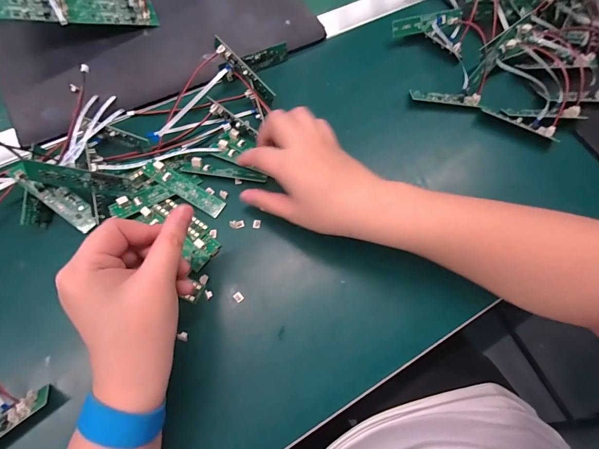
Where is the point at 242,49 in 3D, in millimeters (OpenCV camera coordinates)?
(-69, -213, 389)

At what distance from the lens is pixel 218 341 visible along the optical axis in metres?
0.267

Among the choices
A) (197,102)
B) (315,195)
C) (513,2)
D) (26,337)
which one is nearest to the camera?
(315,195)

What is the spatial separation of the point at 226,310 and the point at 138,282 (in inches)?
3.89

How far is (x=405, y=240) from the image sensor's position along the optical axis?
0.826 ft

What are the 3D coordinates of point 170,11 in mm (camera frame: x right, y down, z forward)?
(-161, -267, 401)

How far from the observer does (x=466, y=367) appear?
44.7 centimetres

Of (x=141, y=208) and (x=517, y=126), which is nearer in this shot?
(x=141, y=208)

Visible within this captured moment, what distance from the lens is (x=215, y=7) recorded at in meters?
0.412

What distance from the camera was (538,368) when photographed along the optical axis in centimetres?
80.3

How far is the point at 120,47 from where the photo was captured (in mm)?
368

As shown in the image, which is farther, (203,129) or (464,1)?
(464,1)

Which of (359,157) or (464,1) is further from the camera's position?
(464,1)

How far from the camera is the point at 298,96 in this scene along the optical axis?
0.367 m

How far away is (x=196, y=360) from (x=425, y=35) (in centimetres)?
43.4

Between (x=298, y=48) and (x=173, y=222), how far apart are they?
289mm

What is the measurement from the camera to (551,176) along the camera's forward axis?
34.4 centimetres

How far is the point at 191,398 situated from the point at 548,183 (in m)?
0.405

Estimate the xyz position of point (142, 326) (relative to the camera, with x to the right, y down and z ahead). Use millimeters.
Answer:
(-91, 59, 187)

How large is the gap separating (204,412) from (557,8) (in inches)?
23.07

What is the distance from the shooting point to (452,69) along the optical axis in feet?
1.264

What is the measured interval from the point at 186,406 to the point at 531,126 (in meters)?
0.432

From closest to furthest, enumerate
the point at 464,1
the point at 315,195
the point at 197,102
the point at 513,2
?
the point at 315,195 < the point at 197,102 < the point at 513,2 < the point at 464,1
